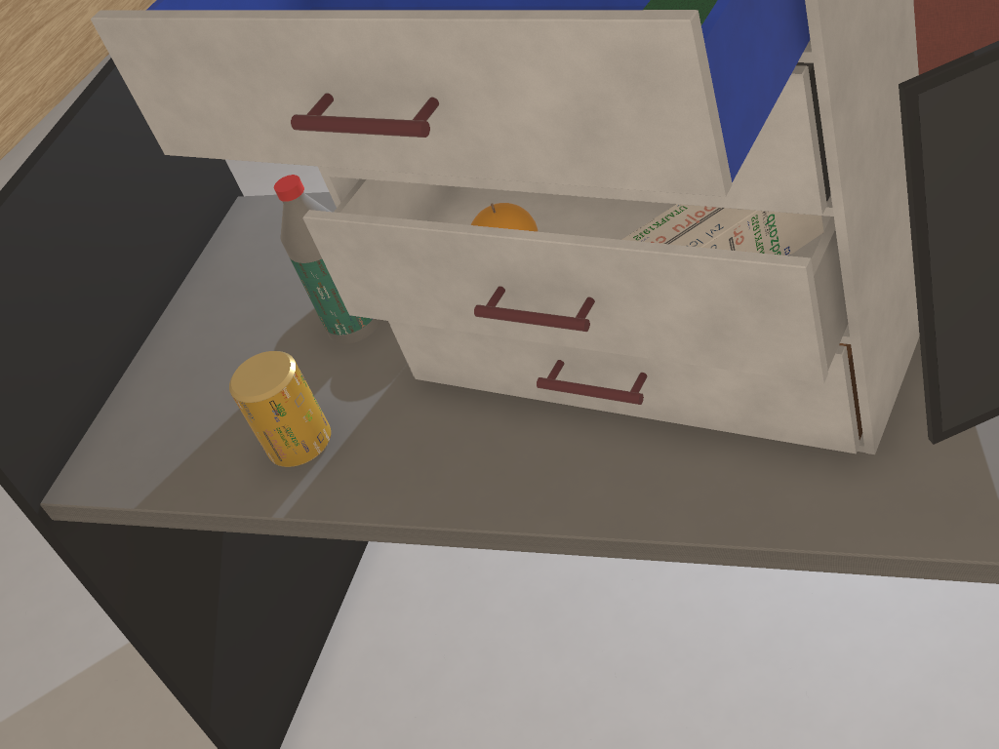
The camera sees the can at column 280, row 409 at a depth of 52.9 inches.
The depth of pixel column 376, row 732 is 75.4 inches.
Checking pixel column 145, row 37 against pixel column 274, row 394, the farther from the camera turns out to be pixel column 274, row 394.
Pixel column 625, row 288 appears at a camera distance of 43.2 inches.
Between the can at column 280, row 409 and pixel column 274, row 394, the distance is 0.8 inches.
